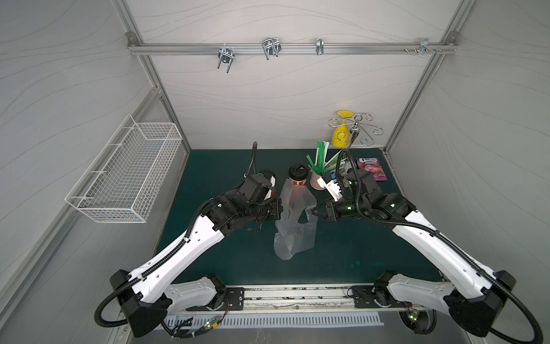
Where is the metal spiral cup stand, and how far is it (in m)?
(357, 126), 0.925 m
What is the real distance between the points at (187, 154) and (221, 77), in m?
0.54
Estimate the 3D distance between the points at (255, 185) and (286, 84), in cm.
62.9
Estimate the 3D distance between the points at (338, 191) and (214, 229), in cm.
37.6
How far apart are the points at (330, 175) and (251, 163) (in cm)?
26.3
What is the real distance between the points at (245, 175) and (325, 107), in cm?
71.3
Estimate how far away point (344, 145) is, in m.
1.10
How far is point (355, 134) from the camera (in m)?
0.98
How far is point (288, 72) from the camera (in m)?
0.92
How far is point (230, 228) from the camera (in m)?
0.47
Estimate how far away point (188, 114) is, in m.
1.08
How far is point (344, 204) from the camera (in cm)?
61.5
